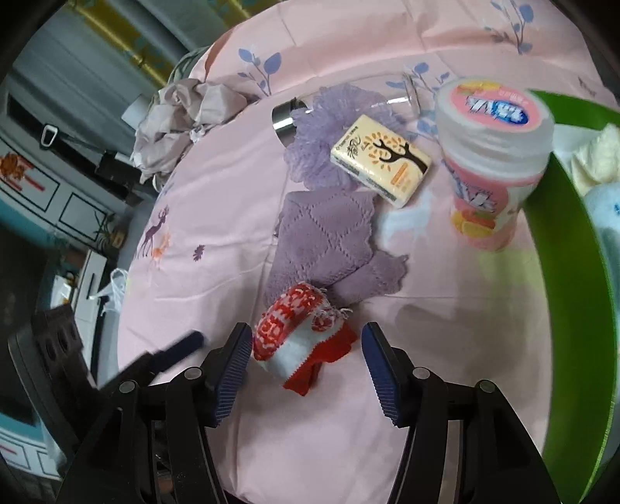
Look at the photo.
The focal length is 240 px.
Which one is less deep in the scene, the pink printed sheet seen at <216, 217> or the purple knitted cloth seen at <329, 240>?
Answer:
The purple knitted cloth, by the look of it.
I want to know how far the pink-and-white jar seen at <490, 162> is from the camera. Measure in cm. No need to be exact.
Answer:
The depth is 7 cm.
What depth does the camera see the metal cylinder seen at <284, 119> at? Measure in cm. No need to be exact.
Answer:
Its depth is about 23 cm.
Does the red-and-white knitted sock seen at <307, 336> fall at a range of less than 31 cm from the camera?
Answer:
yep
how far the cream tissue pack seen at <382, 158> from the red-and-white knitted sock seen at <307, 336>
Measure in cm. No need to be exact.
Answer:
The distance is about 14 cm.
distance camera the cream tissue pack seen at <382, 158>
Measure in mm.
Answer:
Depth: 164 mm.
